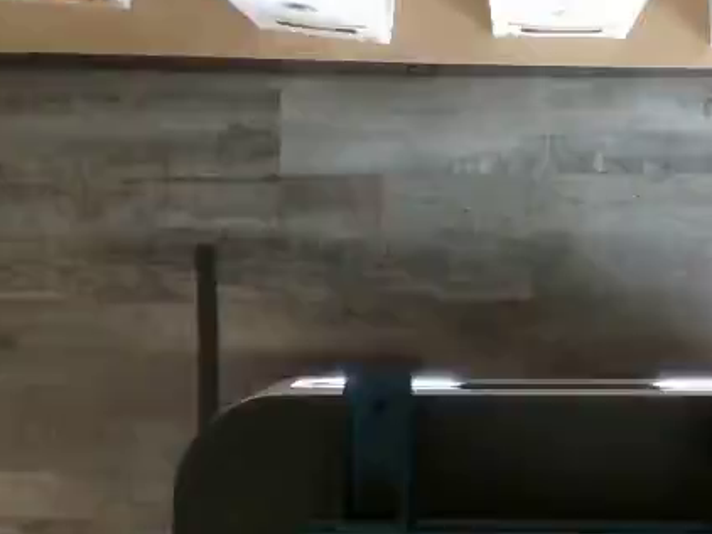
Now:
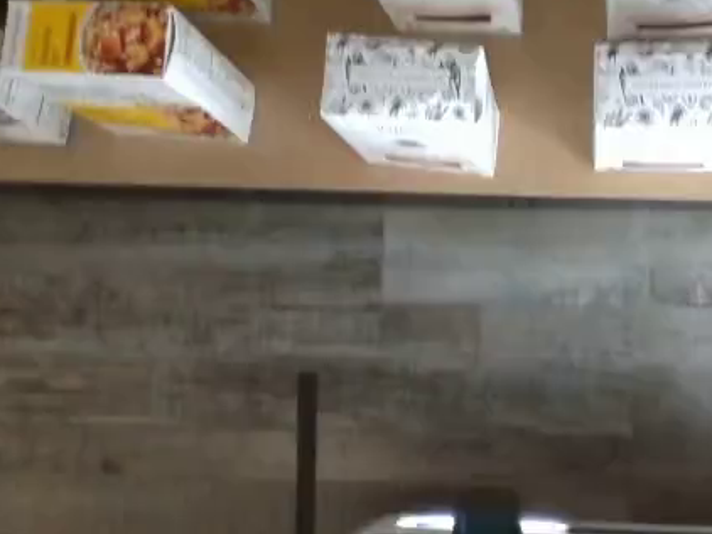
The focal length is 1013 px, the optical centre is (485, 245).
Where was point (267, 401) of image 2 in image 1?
[165, 274]
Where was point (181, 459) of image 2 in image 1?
[79, 334]
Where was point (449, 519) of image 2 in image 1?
[341, 378]
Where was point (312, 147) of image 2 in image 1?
[200, 11]
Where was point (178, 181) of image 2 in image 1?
[57, 47]
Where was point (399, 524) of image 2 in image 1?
[294, 385]
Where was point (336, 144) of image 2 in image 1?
[225, 8]
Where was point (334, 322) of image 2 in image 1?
[232, 194]
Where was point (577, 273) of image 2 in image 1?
[478, 142]
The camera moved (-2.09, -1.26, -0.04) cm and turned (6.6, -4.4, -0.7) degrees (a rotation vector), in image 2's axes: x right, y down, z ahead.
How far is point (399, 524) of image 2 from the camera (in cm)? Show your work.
Match in image 1: (294, 385)
Lens distortion: small
Without the rotation = (294, 385) rotated by (-6.6, 4.4, 0.7) degrees = (368, 502)
Shift in x = 368 − 399 = -31 px
Pixels from centre = 368 − 485 = -117 px
Depth = (focal length × move right − pixels from centre × move ahead) ÷ shift = (1013 × (-2.09) − (-117) × (-0.04)) ÷ (-31) = (-2117.17 − 4.68) ÷ (-31) = -2121.85 ÷ (-31) = 68.4 cm
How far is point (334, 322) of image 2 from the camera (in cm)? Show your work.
Match in image 1: (232, 194)
Lens distortion: small
Without the rotation = (232, 194) rotated by (-6.6, 4.4, 0.7) degrees = (313, 308)
Shift in x = 313 − 334 = -21 px
Pixels from centre = 313 − 485 = -172 px
Depth = (focal length × move right − pixels from centre × move ahead) ÷ shift = (1013 × (-2.09) − (-172) × (-0.04)) ÷ (-21) = (-2117.17 − 6.88) ÷ (-21) = -2124.05 ÷ (-21) = 101.1 cm
